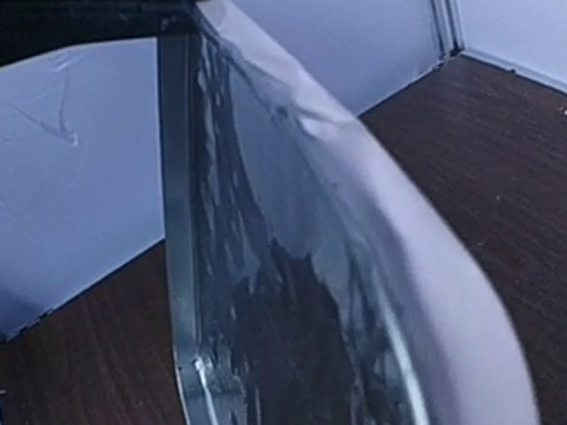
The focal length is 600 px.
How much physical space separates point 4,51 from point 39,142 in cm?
52.2

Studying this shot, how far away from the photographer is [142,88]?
0.629 meters

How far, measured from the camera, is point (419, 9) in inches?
30.28

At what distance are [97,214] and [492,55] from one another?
1.793 ft

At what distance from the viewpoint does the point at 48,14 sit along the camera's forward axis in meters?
0.117

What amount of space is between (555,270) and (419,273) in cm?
46.1

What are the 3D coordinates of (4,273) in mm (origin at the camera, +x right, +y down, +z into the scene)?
(-324, 70, 637)

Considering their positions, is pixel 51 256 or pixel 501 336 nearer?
pixel 501 336

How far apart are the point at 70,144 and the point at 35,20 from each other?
0.531 metres

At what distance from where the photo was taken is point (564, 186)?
20.60 inches

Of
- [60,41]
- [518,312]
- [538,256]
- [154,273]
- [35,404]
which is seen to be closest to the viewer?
[60,41]

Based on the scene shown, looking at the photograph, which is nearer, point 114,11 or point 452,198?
point 114,11

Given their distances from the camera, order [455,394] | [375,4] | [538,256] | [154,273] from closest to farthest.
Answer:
[455,394]
[538,256]
[154,273]
[375,4]

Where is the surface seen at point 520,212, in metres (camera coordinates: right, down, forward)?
(0.217, -0.001, 0.516)

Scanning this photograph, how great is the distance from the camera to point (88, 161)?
0.633m

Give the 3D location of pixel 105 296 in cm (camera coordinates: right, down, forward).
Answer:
(-18.8, 8.9, 60.8)

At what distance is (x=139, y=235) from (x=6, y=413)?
269mm

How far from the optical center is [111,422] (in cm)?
47.8

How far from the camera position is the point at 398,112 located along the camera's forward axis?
0.700m

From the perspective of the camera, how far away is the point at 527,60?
0.695 meters

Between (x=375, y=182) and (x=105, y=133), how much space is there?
611 mm

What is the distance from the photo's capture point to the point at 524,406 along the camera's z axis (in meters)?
0.046
